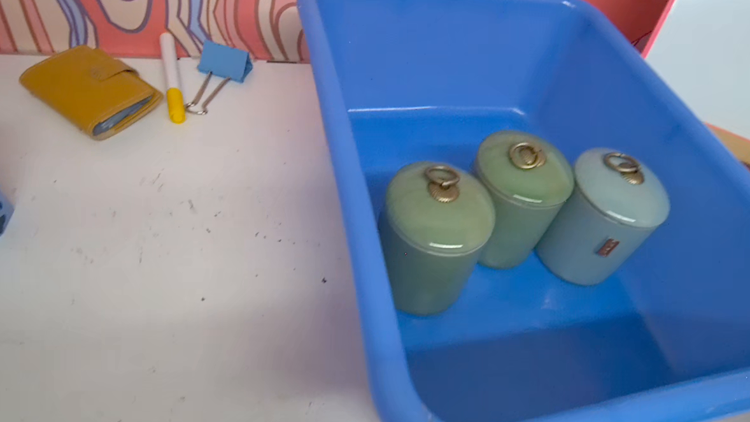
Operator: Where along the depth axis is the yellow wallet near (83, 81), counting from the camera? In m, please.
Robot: 0.406 meters.
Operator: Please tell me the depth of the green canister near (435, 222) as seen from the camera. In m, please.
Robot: 0.282 meters.
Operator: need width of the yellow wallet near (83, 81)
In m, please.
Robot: 0.103 meters.
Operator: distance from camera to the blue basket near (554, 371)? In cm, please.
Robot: 33.5 centimeters.
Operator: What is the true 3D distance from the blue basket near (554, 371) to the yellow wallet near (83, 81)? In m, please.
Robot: 0.487 meters.
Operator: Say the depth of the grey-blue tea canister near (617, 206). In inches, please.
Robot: 12.7 inches.
